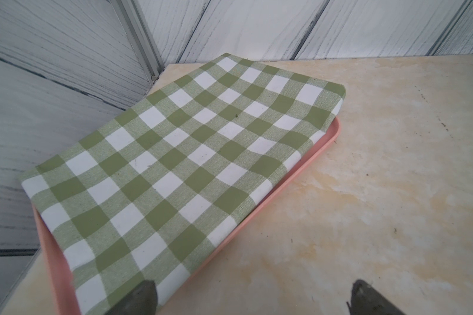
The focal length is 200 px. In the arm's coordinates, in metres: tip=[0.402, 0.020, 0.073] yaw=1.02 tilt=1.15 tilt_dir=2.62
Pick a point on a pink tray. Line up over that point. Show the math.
Pink tray: pixel (69, 313)
Spot straight below the gripper: (253, 304)
Offset right in the image ≈ -0.127 m
Offset up in the image ≈ -0.005 m
Image right, in the arm's axes = (cos(yaw), sin(yaw)) = (cos(1.02), sin(1.02)) = (0.523, 0.852)
Image up, in the arm's axes = (-sin(yaw), cos(yaw)) = (-0.852, 0.523)
Move = offset right * image right + offset up * image up = -0.127 * (0.523, 0.852) + (-0.005) * (-0.852, 0.523) = (-0.062, -0.111) m
New position = tip + move = (0.402, 0.020) + (-0.062, -0.111) = (0.340, -0.091) m
Distance to move = sqrt((-0.062)^2 + (-0.111)^2) = 0.127 m
Already lined up (within 0.02 m)? 0.127 >= 0.02, so no
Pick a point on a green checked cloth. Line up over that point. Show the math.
Green checked cloth: pixel (145, 194)
Spot straight below the gripper: (253, 304)
Offset right in the image ≈ -0.099 m
Offset up in the image ≈ 0.083 m
Image right, in the arm's axes = (cos(yaw), sin(yaw)) = (cos(1.02), sin(1.02)) = (0.523, 0.852)
Image up, in the arm's axes = (-sin(yaw), cos(yaw)) = (-0.852, 0.523)
Move = offset right * image right + offset up * image up = -0.099 * (0.523, 0.852) + 0.083 * (-0.852, 0.523) = (-0.122, -0.041) m
New position = tip + move = (0.402, 0.020) + (-0.122, -0.041) = (0.280, -0.021) m
Distance to move = sqrt((-0.122)^2 + (-0.041)^2) = 0.129 m
Already lined up (within 0.02 m)? 0.129 >= 0.02, so no
